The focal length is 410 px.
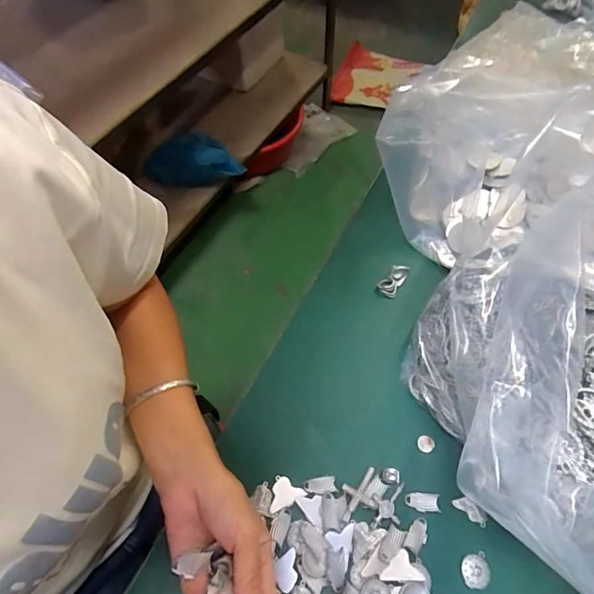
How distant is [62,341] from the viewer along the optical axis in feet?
0.749

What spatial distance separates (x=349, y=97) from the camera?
5.757 ft

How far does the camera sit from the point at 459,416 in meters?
0.383

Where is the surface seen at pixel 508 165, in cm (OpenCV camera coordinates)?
(24.9, -15.5, 48.7)

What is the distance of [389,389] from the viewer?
0.428m

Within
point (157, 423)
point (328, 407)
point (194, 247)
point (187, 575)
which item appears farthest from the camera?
point (194, 247)

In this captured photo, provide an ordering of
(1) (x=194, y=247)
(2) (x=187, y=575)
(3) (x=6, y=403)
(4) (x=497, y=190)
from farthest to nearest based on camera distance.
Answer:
(1) (x=194, y=247)
(4) (x=497, y=190)
(2) (x=187, y=575)
(3) (x=6, y=403)

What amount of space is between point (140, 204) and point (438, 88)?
0.365 meters

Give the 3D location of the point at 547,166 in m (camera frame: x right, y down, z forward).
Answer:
(0.301, -0.157, 0.496)

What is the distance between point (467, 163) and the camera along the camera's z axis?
503 mm

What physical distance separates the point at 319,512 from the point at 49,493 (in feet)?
0.727

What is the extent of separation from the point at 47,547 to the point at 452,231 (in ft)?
1.547

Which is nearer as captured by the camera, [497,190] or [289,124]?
[497,190]

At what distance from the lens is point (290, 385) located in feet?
1.396

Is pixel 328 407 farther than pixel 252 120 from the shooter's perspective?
No

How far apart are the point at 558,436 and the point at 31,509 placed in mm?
356

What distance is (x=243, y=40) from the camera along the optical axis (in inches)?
55.02

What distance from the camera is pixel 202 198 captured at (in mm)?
1252

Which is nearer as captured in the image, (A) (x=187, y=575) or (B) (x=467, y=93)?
(A) (x=187, y=575)

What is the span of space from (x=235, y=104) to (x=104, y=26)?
479 mm

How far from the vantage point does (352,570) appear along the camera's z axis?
0.343 m

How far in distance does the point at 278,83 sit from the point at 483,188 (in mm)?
1225

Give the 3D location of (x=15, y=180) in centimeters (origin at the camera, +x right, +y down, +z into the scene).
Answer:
(-13.2, -5.5, 19.4)
